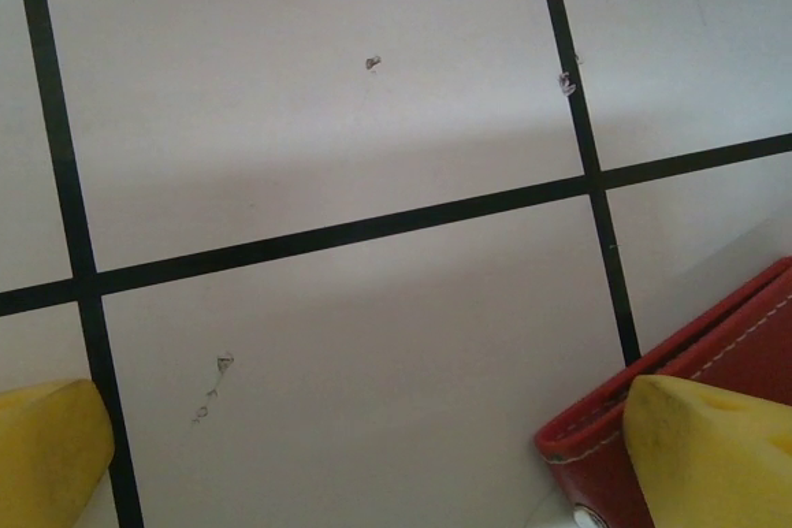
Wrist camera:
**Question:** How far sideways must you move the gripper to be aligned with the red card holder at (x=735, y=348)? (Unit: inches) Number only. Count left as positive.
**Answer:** -2.8

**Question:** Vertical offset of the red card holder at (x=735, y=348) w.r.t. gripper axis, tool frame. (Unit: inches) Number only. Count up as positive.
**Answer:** 0.1

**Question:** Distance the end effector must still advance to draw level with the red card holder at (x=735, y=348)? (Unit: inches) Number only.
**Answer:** 0.4

